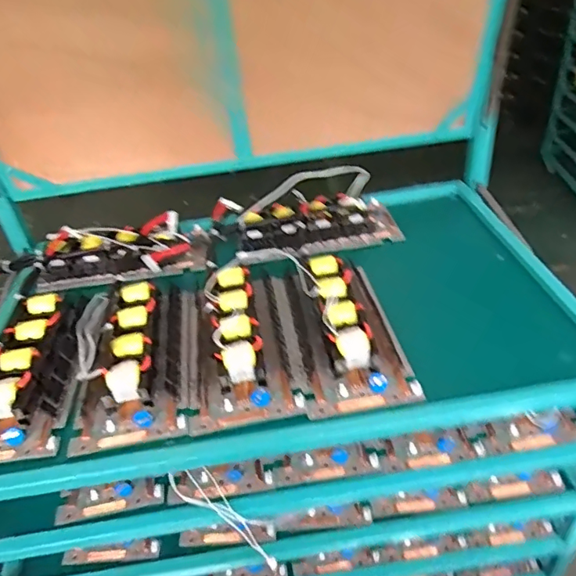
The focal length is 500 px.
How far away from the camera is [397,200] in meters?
0.967

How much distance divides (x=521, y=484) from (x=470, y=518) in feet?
0.293

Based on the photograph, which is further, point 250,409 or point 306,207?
point 306,207

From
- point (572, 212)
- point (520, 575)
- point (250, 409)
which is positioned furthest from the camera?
point (572, 212)

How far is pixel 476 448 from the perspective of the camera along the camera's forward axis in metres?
0.654

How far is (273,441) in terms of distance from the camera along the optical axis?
567 mm

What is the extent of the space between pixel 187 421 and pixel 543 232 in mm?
1916

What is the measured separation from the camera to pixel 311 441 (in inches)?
22.35

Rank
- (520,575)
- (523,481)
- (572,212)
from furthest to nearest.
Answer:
1. (572,212)
2. (520,575)
3. (523,481)

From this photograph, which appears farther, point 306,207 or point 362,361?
point 306,207

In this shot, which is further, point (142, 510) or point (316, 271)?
point (316, 271)

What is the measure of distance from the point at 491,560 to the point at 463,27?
1.004 metres

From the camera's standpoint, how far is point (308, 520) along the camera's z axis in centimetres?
70.4

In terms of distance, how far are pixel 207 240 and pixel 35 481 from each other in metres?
0.452

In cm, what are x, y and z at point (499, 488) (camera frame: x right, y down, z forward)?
(30.6, 29.0, 71.9)

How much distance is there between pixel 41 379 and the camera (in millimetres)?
639

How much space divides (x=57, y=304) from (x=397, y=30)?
82.6cm

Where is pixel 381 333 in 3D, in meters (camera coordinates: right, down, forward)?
(0.120, 0.059, 0.639)

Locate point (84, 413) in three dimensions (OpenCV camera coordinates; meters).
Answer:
(-0.252, 0.156, 0.616)

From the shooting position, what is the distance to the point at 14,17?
2.798ft

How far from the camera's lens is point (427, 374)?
0.652 metres

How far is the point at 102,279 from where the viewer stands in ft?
2.717

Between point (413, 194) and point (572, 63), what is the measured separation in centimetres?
195.1
